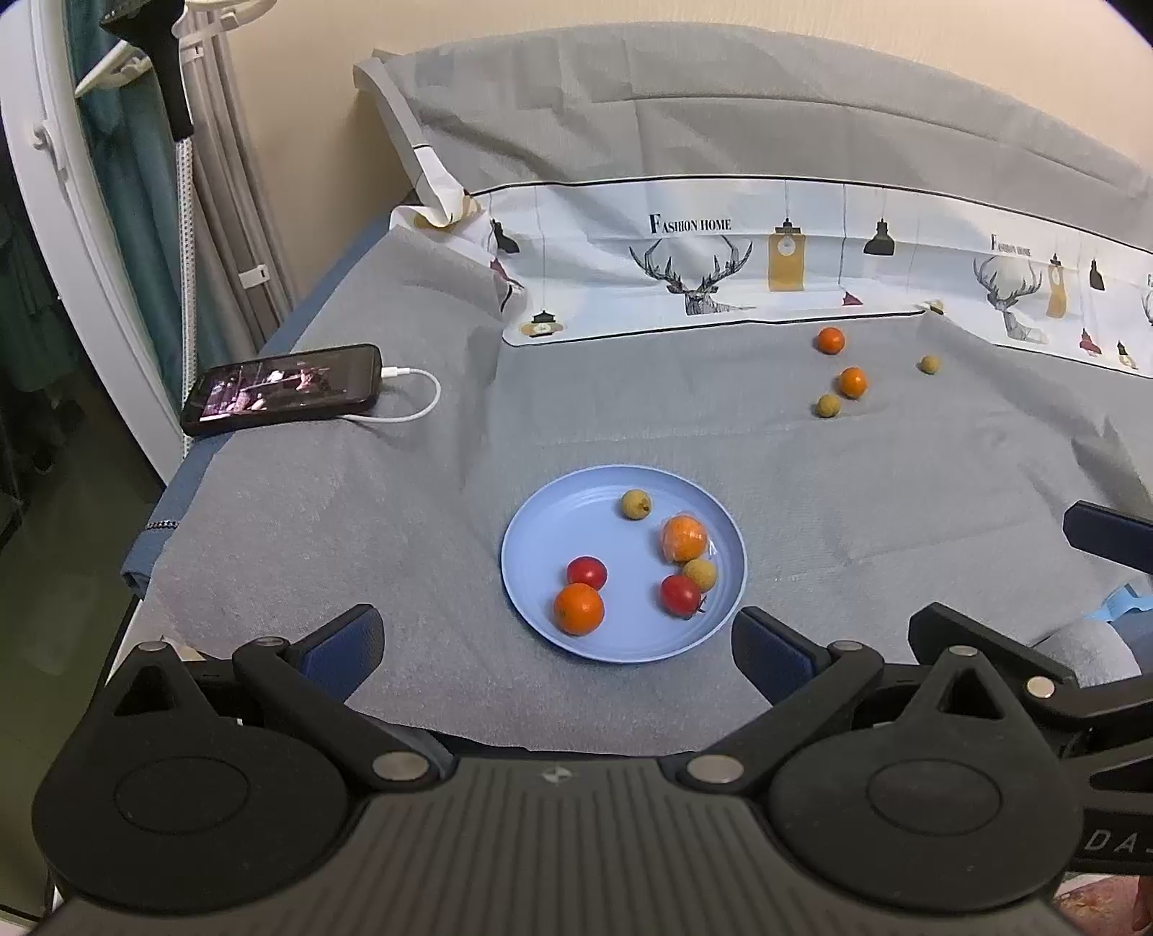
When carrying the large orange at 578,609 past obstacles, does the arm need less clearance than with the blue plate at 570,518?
Yes.

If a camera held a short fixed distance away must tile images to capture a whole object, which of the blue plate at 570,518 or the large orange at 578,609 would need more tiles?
The blue plate.

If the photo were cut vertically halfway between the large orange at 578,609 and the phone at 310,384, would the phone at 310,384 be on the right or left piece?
Left.

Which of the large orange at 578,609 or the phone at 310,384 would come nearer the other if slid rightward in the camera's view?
The phone.

